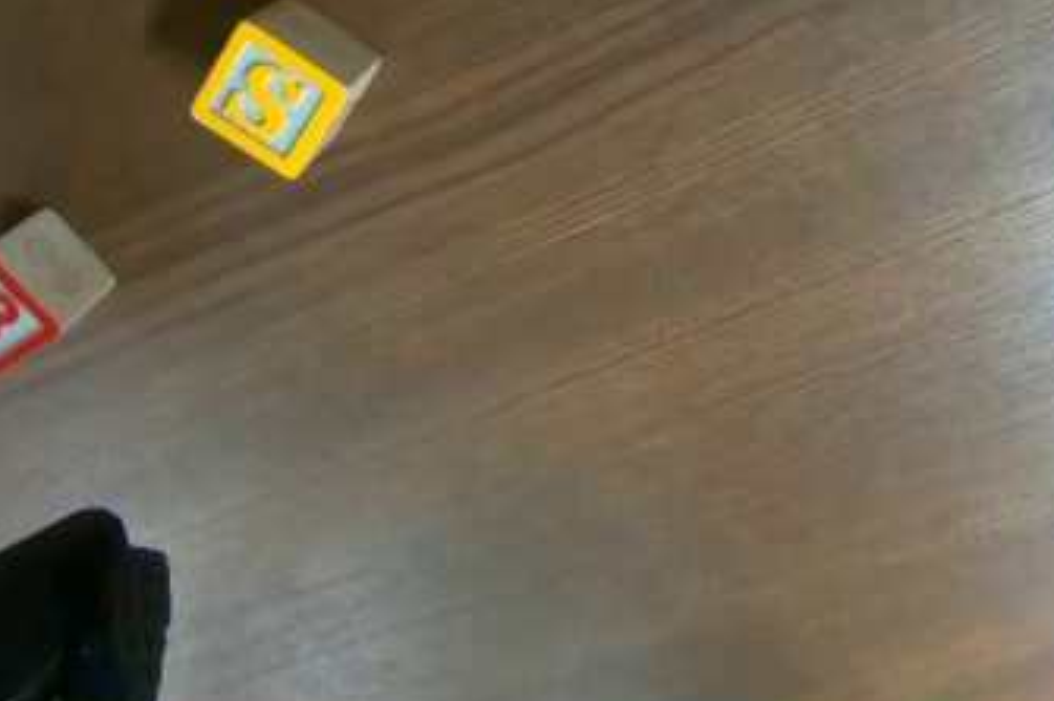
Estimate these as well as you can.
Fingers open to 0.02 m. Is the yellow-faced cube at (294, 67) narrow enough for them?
no
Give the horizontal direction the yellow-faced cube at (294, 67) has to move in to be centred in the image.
right
